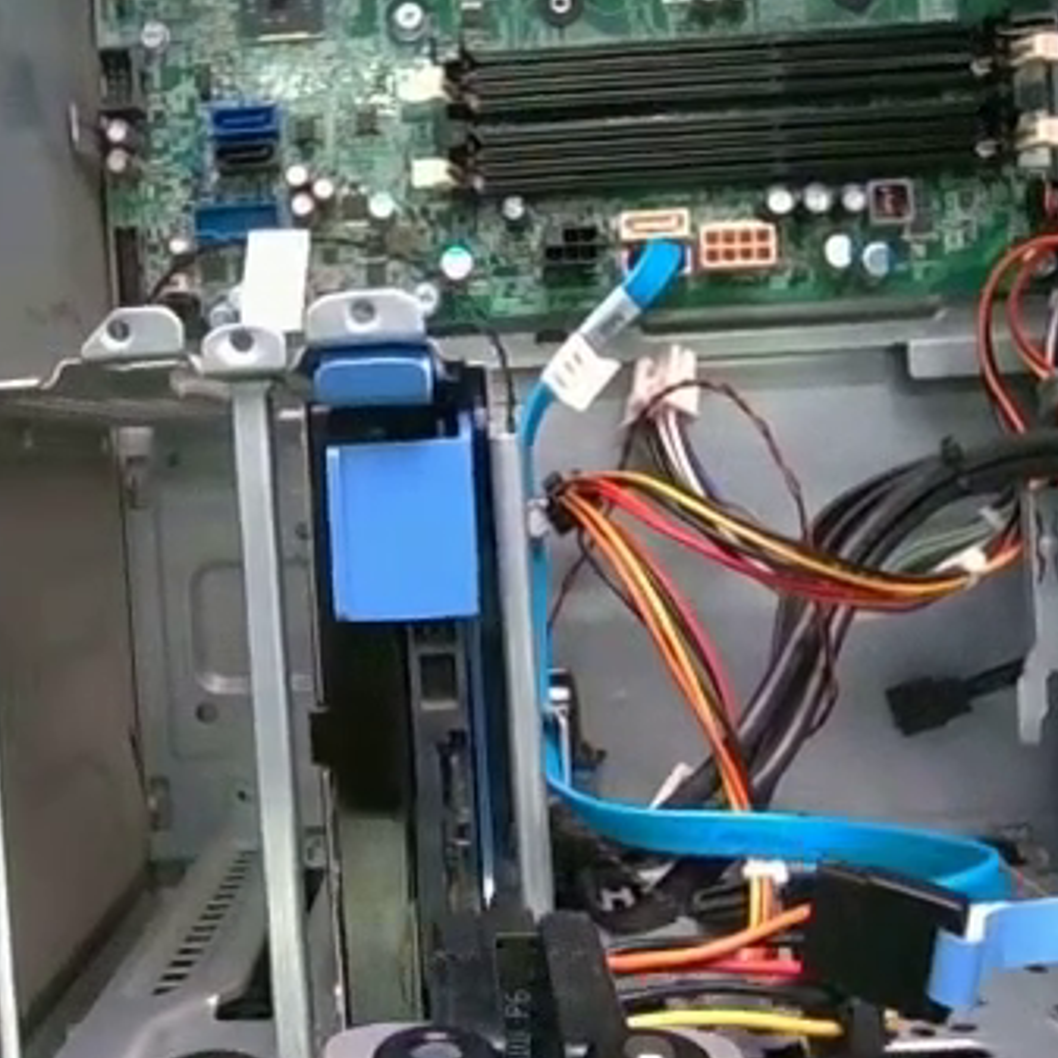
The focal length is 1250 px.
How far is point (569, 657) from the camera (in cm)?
33.7
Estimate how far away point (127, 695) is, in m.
0.328
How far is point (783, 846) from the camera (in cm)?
22.6
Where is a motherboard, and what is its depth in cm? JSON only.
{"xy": [485, 1], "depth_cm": 32.2}
